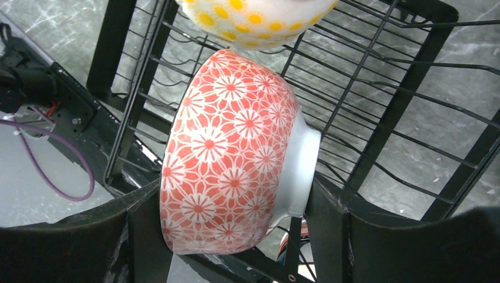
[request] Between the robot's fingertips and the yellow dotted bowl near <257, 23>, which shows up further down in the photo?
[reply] the robot's fingertips
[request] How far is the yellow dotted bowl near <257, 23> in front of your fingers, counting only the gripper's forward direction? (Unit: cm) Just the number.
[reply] 4.8
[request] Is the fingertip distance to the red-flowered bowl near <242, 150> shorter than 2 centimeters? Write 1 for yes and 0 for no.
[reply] 0
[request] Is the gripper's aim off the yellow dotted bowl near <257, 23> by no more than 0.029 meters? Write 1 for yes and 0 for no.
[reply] 0
